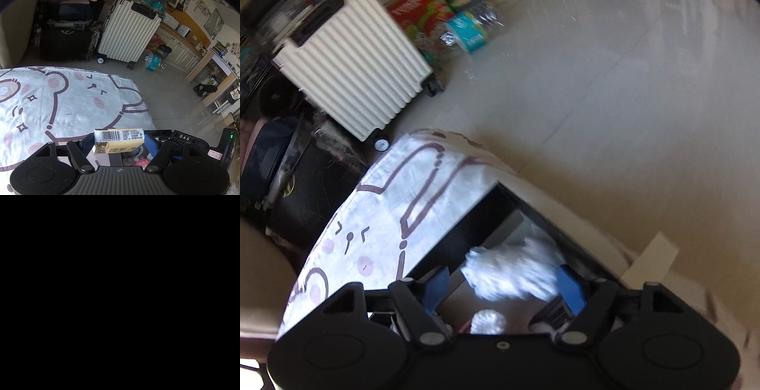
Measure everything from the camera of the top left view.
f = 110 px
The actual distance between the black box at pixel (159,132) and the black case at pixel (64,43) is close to 70.6 cm.
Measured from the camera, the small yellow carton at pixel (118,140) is 13.1 cm away.
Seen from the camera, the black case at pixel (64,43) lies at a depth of 54.9 cm.
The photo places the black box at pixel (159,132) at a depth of 32.4 cm.
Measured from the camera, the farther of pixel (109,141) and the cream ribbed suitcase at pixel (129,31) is the cream ribbed suitcase at pixel (129,31).
